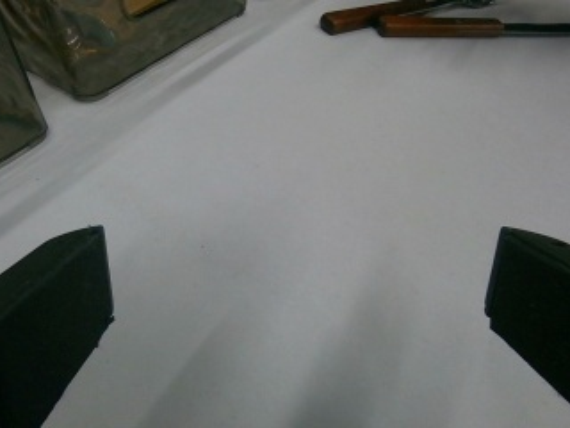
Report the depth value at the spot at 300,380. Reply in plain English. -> 123 mm from the camera.
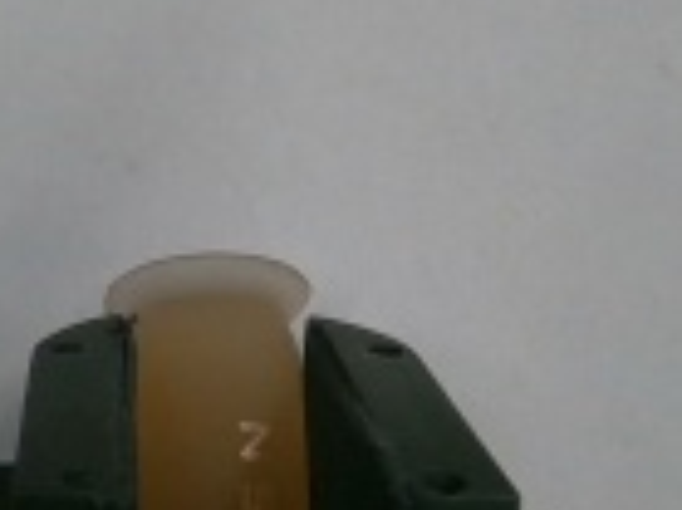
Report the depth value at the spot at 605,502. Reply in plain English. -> 117 mm from the camera.
